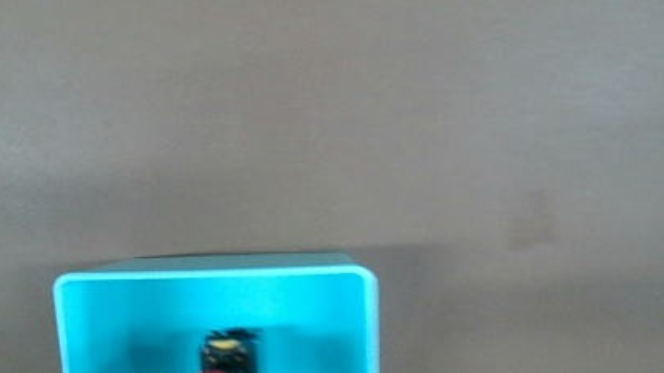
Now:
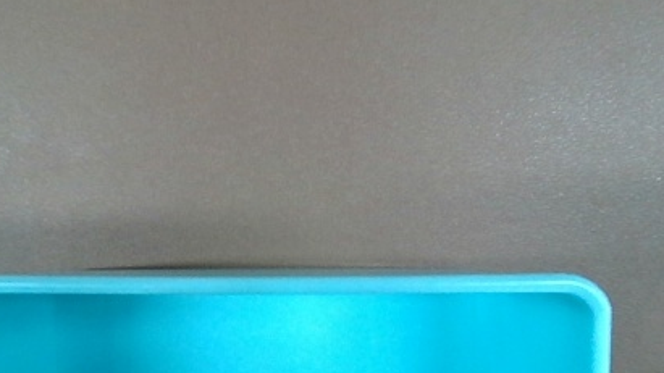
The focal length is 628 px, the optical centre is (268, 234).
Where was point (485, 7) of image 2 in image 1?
[352, 109]
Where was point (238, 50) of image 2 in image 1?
[218, 137]
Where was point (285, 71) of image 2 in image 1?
[244, 147]
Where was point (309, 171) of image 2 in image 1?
[260, 201]
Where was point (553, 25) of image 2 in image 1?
[389, 118]
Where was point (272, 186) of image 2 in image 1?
[240, 210]
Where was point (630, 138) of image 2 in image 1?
[433, 178]
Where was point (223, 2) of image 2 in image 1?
[209, 110]
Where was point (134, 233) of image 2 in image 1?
[167, 237]
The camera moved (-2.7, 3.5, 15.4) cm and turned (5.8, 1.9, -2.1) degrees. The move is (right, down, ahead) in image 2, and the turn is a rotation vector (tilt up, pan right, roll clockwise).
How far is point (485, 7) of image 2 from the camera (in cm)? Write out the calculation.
Match in image 1: (352, 109)
Lens distortion: small
Corrected for the turn = (352, 109) rotated by (-5.8, -1.9, 2.1) degrees = (333, 177)
Shift in y = 177 - 7 = 170 px
Pixels from centre = 177 - 234 = -57 px
Depth = (focal length * move down - pixels from centre * move ahead) / shift = (628 * 3.5 - (-57) * 15.4) / 170 = (2198 - (-877.8)) / 170 = 3075.8 / 170 = 18.1 cm
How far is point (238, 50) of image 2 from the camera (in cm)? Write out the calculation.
Match in image 1: (218, 137)
Lens distortion: small
Corrected for the turn = (218, 137) rotated by (-5.8, -1.9, 2.1) degrees = (200, 199)
Shift in y = 199 - 50 = 149 px
Pixels from centre = 199 - 234 = -35 px
Depth = (focal length * move down - pixels from centre * move ahead) / shift = (628 * 3.5 - (-35) * 15.4) / 149 = (2198 - (-539)) / 149 = 2737 / 149 = 18.4 cm
